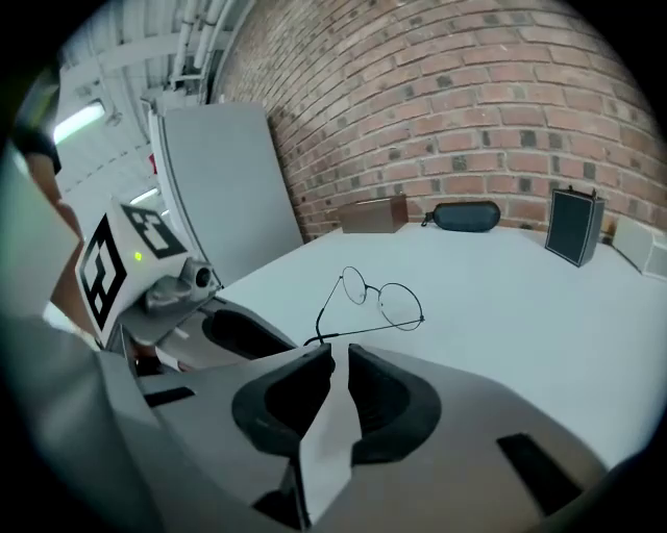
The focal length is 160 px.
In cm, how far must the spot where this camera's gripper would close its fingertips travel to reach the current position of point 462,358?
13.3

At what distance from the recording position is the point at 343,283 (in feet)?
0.946

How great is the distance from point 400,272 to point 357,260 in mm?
108

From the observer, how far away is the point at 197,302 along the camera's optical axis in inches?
4.22

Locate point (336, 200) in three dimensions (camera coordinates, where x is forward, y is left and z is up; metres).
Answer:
(0.677, -0.001, 0.306)

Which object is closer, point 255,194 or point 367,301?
point 367,301

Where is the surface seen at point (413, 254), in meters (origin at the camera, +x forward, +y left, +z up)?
(0.306, -0.160, 0.028)

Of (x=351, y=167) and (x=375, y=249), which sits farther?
(x=351, y=167)

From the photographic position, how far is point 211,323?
0.100m

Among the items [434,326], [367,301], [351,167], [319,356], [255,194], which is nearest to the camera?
[319,356]

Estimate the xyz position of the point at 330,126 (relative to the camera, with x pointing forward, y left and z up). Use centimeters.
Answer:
(49.3, 2.0, 55.6)

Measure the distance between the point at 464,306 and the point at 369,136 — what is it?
562 mm

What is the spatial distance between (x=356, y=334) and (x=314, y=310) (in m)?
0.088

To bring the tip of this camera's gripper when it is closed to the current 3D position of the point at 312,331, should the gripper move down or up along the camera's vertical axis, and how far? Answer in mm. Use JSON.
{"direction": "down", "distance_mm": 35}

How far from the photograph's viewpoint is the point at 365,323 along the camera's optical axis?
0.195 metres

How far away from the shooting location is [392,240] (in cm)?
39.5

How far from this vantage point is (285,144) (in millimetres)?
696

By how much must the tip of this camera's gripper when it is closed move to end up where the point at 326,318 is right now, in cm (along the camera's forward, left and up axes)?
(11.8, 0.7, -2.1)

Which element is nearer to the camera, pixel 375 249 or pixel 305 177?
pixel 375 249

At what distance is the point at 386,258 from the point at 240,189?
0.690 m

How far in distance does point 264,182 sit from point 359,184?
462mm

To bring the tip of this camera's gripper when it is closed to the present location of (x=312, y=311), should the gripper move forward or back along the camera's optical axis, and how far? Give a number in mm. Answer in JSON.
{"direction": "forward", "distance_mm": 138}

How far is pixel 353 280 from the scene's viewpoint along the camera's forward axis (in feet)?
0.947

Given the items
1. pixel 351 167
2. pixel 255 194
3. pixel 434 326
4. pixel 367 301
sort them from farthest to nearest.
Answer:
pixel 255 194
pixel 351 167
pixel 367 301
pixel 434 326

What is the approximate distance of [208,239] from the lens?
54.9 centimetres

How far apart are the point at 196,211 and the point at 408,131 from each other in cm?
80.7

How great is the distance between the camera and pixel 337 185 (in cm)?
63.2
